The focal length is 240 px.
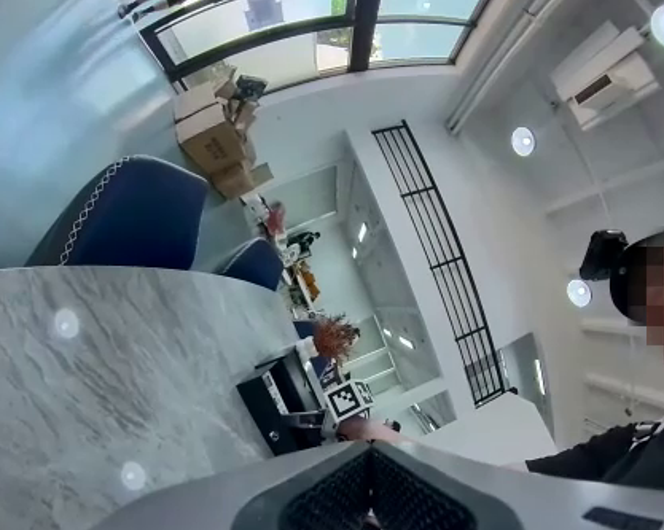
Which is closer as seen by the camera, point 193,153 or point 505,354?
point 193,153

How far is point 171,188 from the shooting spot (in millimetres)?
353

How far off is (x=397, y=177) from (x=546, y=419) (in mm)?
6390

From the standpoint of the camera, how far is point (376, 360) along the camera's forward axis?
228.34 inches

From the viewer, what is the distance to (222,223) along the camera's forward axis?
10.592ft

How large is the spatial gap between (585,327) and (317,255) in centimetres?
672.4

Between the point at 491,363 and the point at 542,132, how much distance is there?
4.666 m

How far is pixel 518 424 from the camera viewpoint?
2581 mm

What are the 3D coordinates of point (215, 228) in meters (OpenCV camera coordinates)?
(-1.404, -0.476, 2.899)

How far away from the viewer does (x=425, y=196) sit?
436.4 centimetres

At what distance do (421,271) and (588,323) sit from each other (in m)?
3.967

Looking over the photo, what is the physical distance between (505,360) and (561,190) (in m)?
3.679

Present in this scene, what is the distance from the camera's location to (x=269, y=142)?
13.483 feet

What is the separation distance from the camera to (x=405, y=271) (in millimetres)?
4201

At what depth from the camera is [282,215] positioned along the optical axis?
237.70 inches

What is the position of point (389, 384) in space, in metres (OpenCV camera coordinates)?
(1.425, 3.017, 5.467)

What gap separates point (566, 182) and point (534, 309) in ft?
8.503

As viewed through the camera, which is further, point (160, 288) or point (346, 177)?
point (346, 177)

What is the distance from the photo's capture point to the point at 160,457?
0.587 ft

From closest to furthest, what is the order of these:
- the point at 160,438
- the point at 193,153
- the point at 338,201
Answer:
1. the point at 160,438
2. the point at 193,153
3. the point at 338,201

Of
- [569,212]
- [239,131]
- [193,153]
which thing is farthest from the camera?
[569,212]

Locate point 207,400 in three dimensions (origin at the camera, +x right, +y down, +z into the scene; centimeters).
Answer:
(-19.4, 19.2, 30.9)

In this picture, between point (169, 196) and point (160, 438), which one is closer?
point (160, 438)
